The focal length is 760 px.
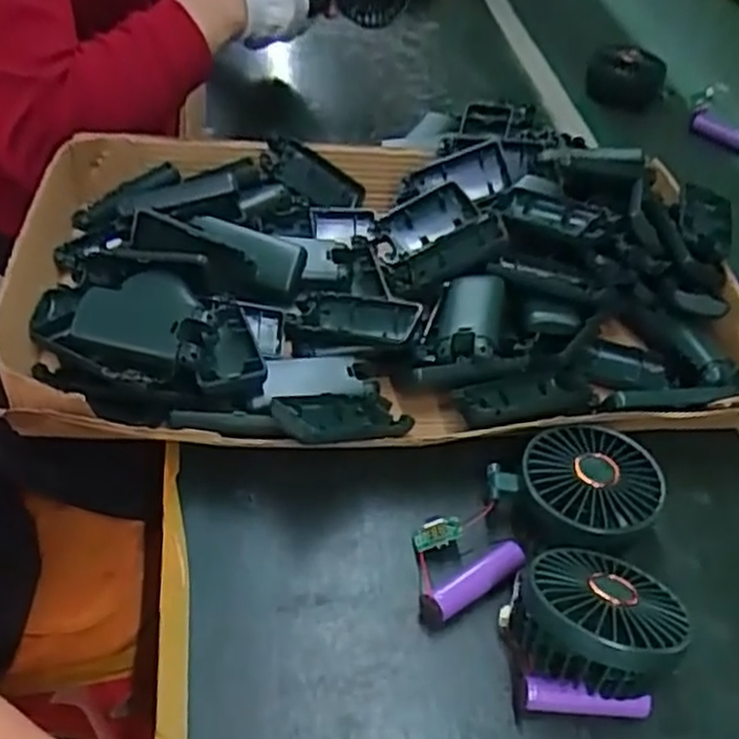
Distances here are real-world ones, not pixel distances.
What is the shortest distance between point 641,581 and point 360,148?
450mm

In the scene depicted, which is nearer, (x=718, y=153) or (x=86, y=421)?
(x=86, y=421)

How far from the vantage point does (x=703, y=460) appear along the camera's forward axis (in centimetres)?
53.8

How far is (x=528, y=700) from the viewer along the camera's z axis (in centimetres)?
37.4

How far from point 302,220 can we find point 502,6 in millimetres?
575

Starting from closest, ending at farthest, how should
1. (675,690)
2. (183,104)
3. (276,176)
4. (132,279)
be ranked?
(675,690) → (132,279) → (276,176) → (183,104)

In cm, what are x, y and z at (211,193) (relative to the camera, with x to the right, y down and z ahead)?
(-12.4, -13.2, 63.7)

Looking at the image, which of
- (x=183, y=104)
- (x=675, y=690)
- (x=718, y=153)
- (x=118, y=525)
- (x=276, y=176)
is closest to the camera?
(x=675, y=690)

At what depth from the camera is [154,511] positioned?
2.057ft

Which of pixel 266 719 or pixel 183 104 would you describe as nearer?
pixel 266 719

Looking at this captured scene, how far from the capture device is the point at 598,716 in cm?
37.6

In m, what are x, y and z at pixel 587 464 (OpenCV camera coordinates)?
(0.132, 0.060, 0.453)

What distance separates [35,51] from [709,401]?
0.583 meters

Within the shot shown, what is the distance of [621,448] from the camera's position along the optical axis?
47.0cm

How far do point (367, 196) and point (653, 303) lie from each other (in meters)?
0.271

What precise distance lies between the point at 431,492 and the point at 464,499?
0.87 inches

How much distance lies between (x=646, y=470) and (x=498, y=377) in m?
0.123

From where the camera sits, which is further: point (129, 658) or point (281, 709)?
point (129, 658)

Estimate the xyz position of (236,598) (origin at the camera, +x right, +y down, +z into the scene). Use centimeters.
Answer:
(-7.7, 13.5, 42.8)

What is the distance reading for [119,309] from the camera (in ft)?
1.700

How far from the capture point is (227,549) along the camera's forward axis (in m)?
0.459

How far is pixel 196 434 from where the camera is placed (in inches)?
18.11

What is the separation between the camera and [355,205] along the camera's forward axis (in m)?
0.699
